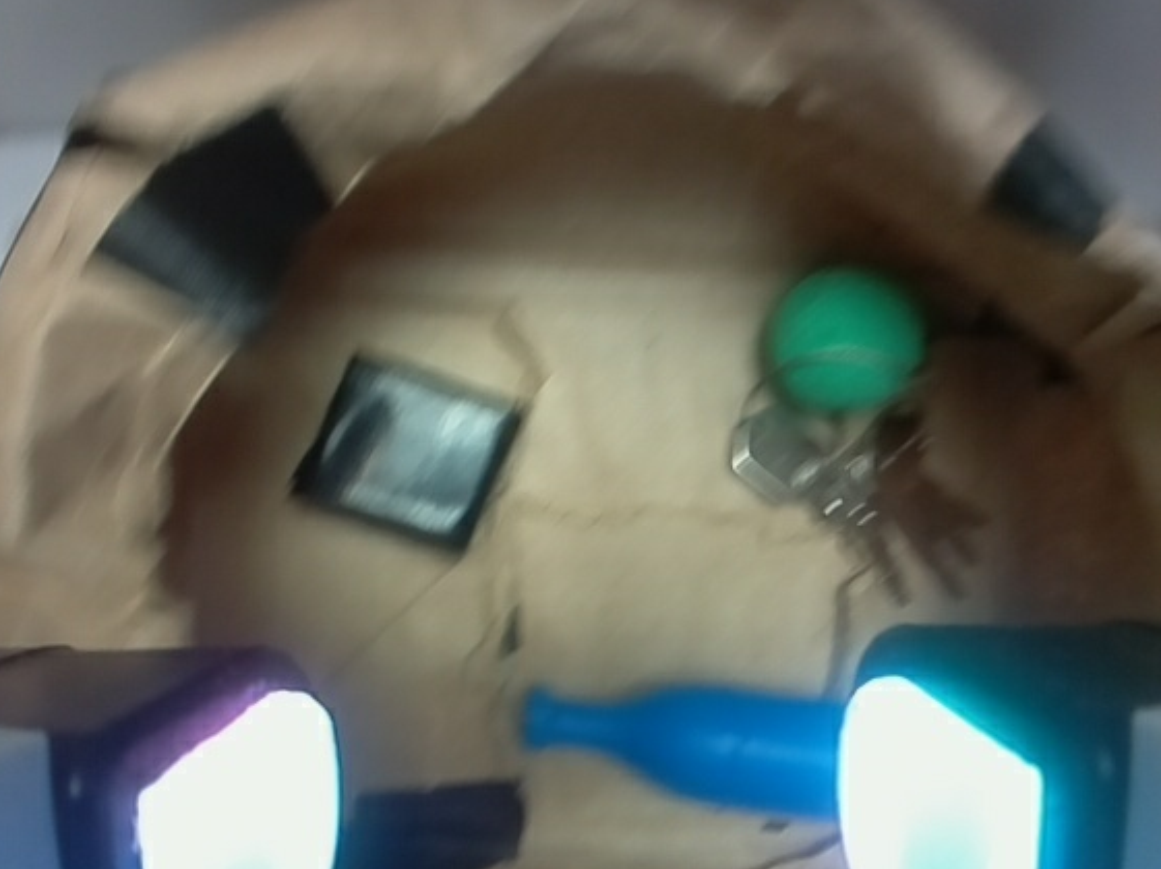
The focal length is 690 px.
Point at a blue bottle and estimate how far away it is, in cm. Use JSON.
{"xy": [696, 741], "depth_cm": 17.8}
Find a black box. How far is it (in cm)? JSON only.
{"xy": [408, 452], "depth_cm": 17.4}
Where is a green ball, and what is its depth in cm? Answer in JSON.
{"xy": [843, 338], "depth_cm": 17.6}
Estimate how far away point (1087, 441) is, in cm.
18.7
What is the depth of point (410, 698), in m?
0.192
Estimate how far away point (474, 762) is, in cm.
19.3
